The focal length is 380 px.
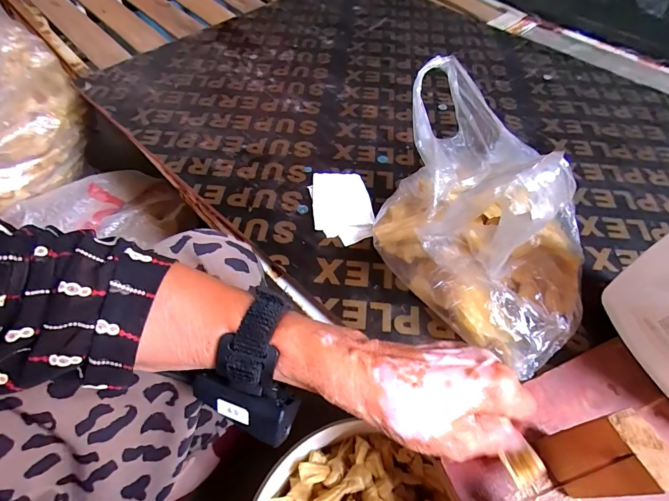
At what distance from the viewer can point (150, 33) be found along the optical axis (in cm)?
69.2

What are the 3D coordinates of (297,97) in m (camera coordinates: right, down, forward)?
(-0.056, -0.232, 0.572)

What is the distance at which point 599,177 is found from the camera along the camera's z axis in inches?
18.86

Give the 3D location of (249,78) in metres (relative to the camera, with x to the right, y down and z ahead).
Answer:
(-0.135, -0.272, 0.596)

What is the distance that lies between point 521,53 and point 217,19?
1.905 feet

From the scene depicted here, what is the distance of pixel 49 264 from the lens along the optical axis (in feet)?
0.75

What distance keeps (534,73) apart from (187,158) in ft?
1.84

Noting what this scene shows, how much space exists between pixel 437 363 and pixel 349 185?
0.874 ft

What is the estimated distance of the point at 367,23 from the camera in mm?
708

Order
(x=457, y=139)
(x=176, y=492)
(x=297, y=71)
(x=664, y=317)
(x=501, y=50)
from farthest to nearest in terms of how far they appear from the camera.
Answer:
(x=501, y=50)
(x=297, y=71)
(x=176, y=492)
(x=457, y=139)
(x=664, y=317)

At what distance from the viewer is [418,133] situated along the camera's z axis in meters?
0.40

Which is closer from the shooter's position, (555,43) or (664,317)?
(664,317)

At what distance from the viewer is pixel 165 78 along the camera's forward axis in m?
0.58

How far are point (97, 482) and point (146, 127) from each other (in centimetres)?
42.1

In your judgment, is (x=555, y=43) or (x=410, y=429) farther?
(x=555, y=43)

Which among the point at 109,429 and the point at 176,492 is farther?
the point at 176,492

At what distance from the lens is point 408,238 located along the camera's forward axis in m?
0.37

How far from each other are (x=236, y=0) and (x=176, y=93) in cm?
34.8

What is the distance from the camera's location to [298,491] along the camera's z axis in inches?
16.35

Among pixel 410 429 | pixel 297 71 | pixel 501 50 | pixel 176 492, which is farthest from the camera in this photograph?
pixel 501 50

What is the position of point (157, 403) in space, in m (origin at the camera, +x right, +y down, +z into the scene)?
(-0.143, 0.124, 0.306)

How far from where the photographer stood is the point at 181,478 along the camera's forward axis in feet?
1.59

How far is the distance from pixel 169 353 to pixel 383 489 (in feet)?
1.05
